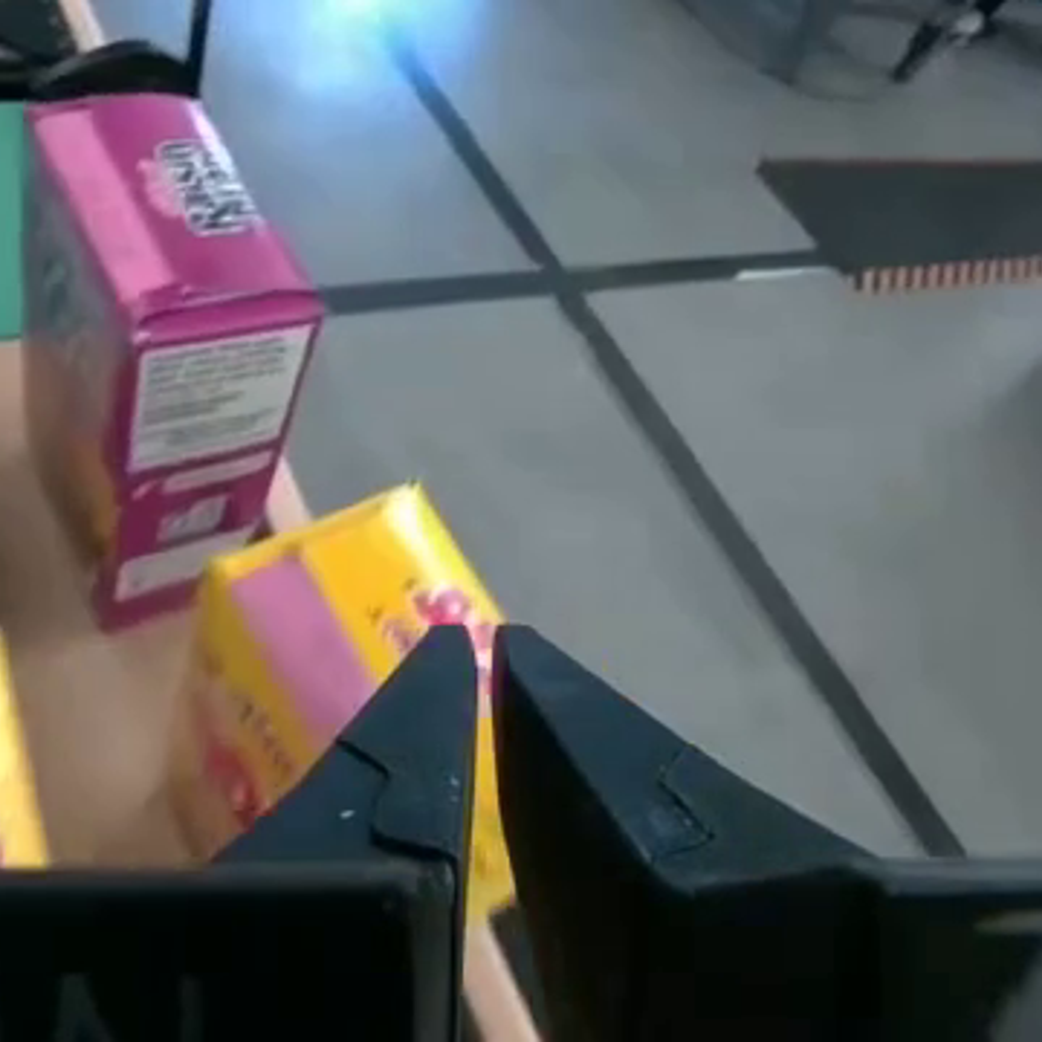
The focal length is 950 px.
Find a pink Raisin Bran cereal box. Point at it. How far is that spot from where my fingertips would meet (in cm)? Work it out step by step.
Where the fingertips would meet: at (506, 676), depth ≈ 10.9 cm
Pink Raisin Bran cereal box: at (169, 293), depth ≈ 18.1 cm
Ahead = object depth - fingertip depth = 18.1 - 10.9 = 7.2 cm
Right of the fingertips ≈ -5.8 cm
Down from the fingertips ≈ -6.1 cm
Distance = sqrt(ahead^2 + right^2 + down^2) = sqrt(7.2^2 + (-5.8)^2 + (-6.1)^2) = 11.1 cm
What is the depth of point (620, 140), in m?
2.250
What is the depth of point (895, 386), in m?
1.984
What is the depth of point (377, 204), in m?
1.857
